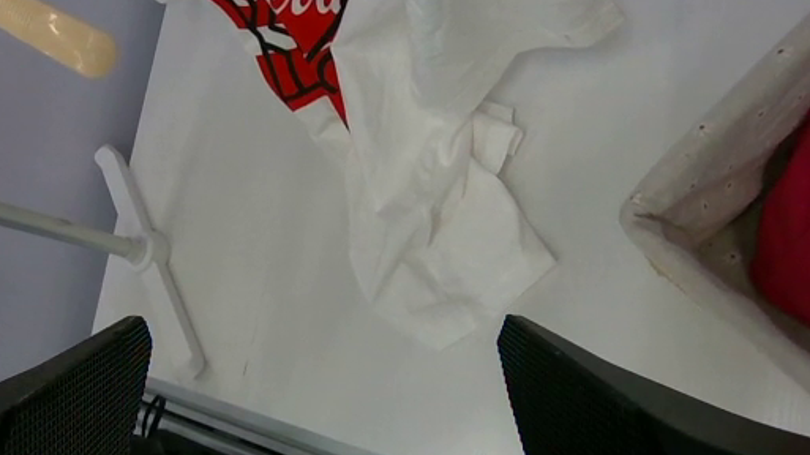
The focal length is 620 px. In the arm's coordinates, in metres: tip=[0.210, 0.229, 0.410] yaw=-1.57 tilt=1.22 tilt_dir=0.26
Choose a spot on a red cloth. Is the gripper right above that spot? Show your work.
Red cloth: pixel (788, 267)
Where the gripper would land: (626, 387)
Gap right in the picture: about 0.111 m
Gap up in the picture: about 0.068 m
Picture right, in the arm's axes = (cos(yaw), sin(yaw)) = (cos(-1.57), sin(-1.57)) = (0.001, -1.000)
Picture up, in the arm's axes = (-sin(yaw), cos(yaw)) = (1.000, 0.001)
Move = gap right * picture right + gap up * picture up = 0.111 * (0.001, -1.000) + 0.068 * (1.000, 0.001) = (0.068, -0.111) m
Target = tip + move = (0.210, 0.229) + (0.068, -0.111) = (0.278, 0.118) m
Distance to move = sqrt(0.068^2 + (-0.111)^2) = 0.130 m
Lined up (within 0.02 m)? 0.130 >= 0.02, so no
